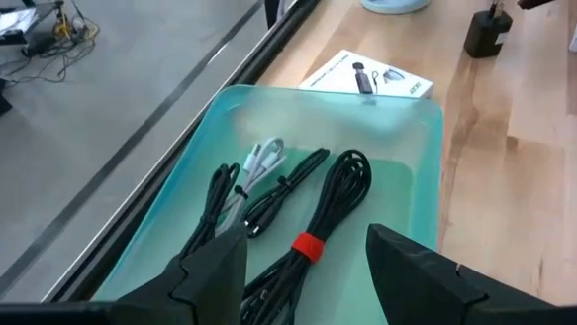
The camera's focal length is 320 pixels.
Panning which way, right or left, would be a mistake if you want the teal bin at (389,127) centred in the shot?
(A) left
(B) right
(A) left
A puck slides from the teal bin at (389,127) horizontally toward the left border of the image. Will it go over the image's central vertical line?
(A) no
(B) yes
(B) yes
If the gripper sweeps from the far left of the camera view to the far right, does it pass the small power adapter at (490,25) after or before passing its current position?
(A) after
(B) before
(A) after
